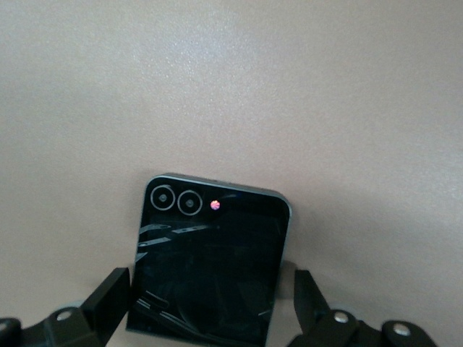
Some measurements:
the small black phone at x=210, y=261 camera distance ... 13.8 cm
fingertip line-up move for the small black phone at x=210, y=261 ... 0.1 cm left and 2.0 cm up
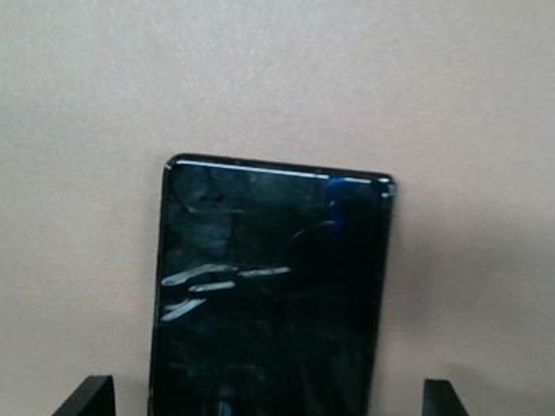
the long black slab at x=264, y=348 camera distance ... 16.8 cm
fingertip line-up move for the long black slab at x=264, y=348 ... 0.3 cm left and 1.2 cm up
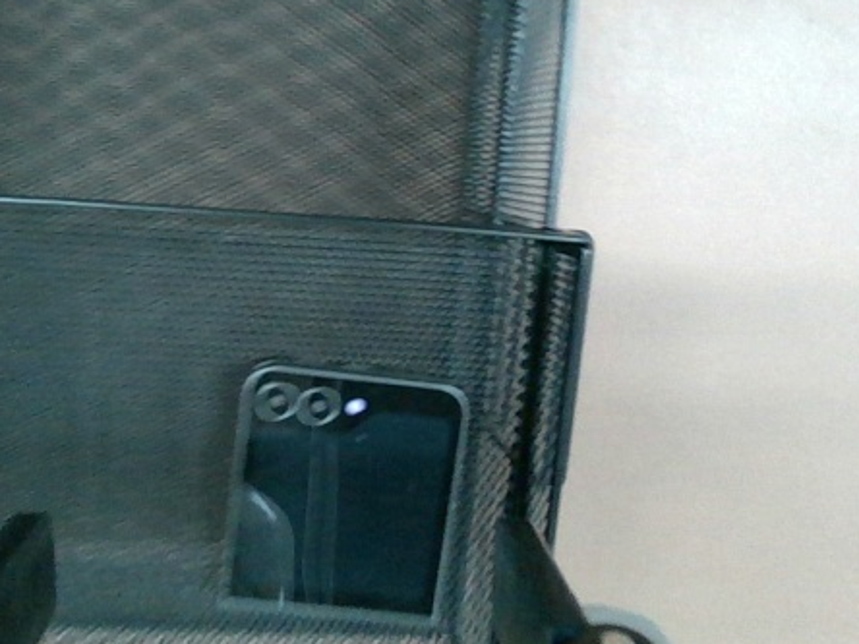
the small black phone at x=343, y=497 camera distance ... 24.0 cm
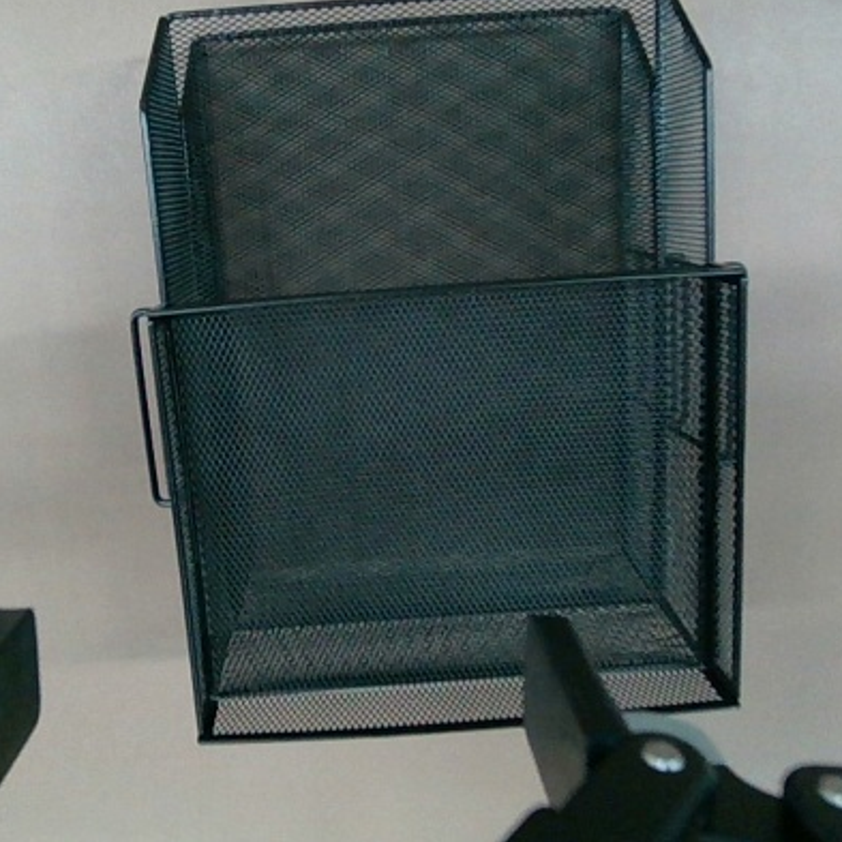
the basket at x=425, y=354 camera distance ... 49.4 cm
